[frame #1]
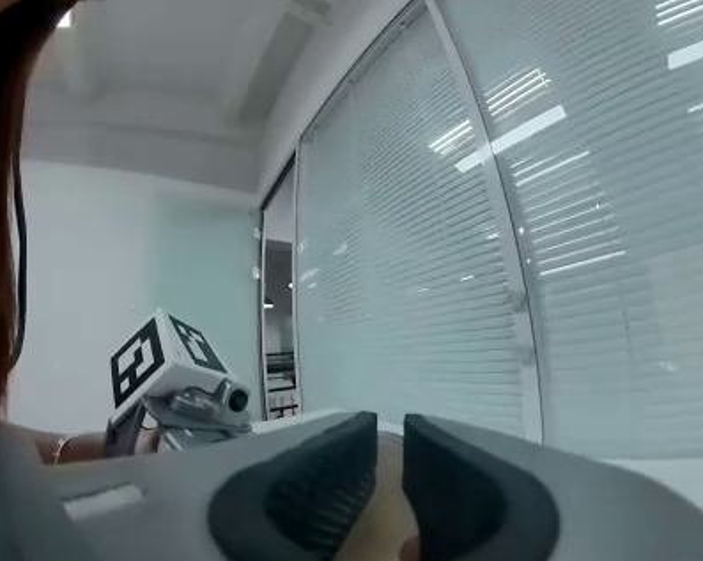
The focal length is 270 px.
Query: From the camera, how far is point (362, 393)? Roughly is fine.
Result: 3 feet
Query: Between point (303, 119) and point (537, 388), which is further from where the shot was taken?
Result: point (303, 119)
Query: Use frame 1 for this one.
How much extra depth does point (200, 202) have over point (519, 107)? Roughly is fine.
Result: 5 feet
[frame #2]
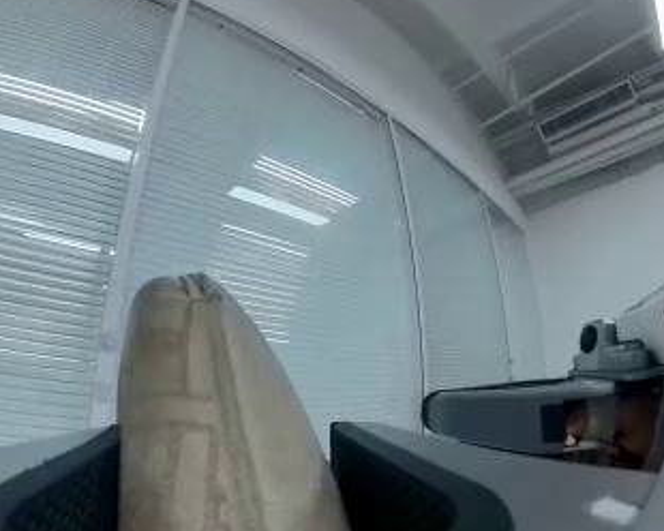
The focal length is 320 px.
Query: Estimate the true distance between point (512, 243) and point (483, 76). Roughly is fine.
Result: 5 feet
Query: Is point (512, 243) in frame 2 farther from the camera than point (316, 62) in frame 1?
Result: yep
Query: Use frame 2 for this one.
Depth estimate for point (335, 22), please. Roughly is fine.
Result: 5 feet
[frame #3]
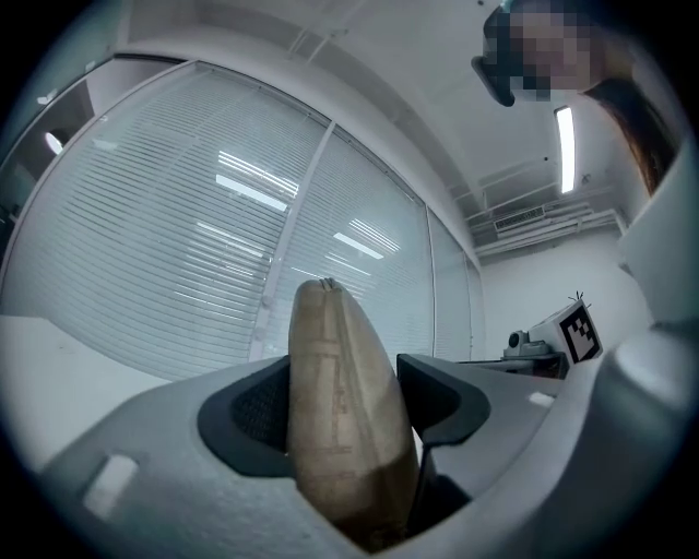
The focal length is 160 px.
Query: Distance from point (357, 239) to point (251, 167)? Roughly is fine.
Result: 2 feet
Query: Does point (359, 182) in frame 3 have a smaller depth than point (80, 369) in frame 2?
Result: nope
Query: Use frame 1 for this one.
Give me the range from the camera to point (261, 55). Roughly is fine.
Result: 6 feet
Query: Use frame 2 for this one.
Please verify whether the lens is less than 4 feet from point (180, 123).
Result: yep
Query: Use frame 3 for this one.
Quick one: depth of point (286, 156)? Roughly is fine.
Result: 2 feet
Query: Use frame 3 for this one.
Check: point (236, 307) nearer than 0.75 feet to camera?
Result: nope
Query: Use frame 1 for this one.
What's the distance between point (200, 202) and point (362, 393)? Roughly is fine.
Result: 7 feet
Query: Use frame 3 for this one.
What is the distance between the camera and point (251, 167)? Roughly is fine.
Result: 2 feet
